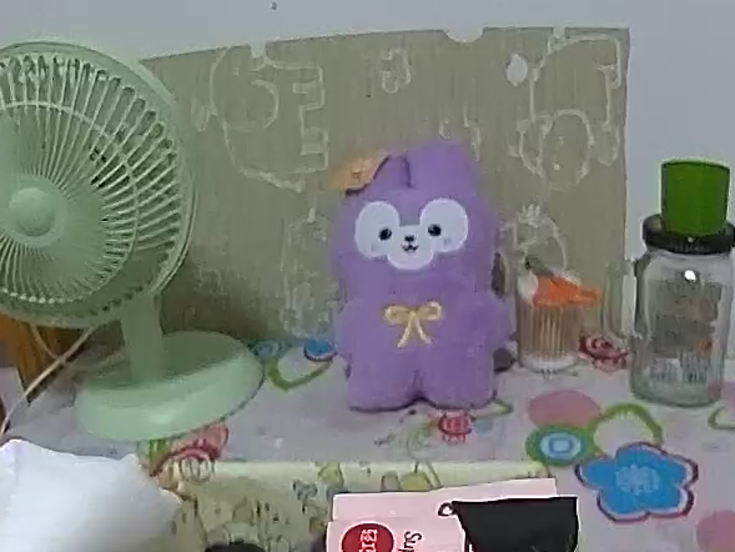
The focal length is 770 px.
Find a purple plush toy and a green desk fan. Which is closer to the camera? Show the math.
Purple plush toy: pixel (423, 327), depth: about 58.5 cm
Green desk fan: pixel (56, 164), depth: about 44.0 cm
Depths: 44.0 < 58.5
Closer: green desk fan
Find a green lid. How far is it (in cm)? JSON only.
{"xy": [694, 186], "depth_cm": 51.4}
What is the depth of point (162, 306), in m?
0.742
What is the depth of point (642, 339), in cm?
57.8
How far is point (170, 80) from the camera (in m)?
0.633
